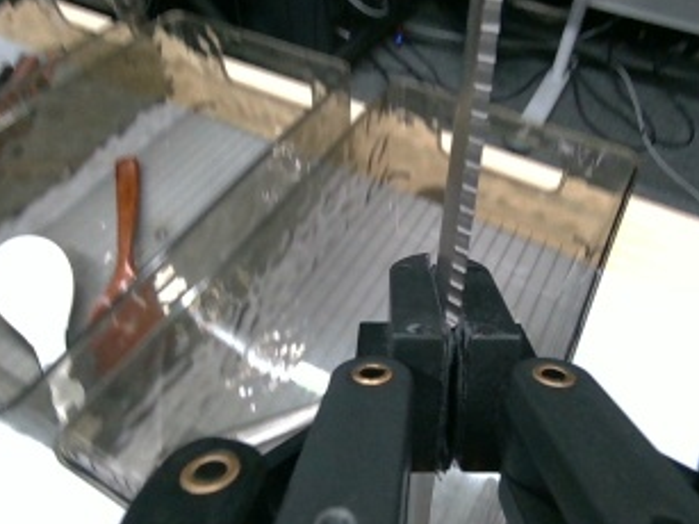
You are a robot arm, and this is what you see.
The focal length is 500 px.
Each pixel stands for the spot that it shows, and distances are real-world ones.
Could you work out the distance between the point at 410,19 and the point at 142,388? About 169.1 cm.
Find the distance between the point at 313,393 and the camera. About 26.6 cm.
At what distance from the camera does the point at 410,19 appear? About 163.6 cm.
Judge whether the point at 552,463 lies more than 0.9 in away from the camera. Yes.
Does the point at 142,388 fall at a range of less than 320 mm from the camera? Yes.
